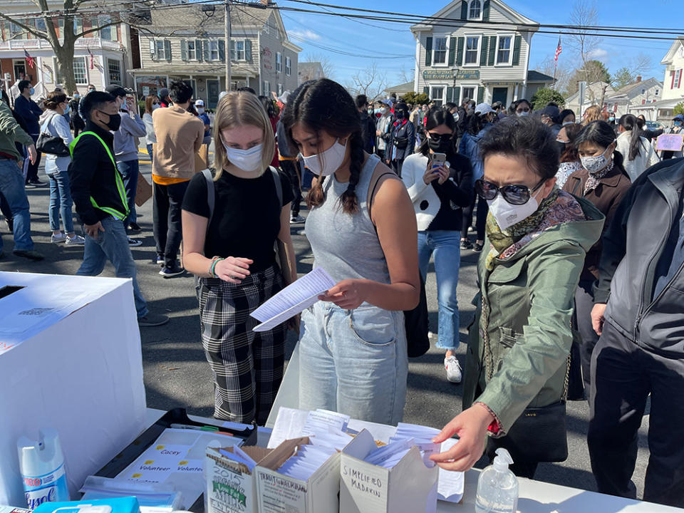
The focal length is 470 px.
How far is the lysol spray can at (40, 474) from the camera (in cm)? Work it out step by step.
Opposite edges: (41, 430), (54, 501)
Real size ≈ 16.7 cm
Size in the image = √((54 − 41)² + (501 − 430)²) = 72 px
Distance from the camera = focal length × real size ÷ size in the image = 470 × 16.7 ÷ 72 = 109.0 cm
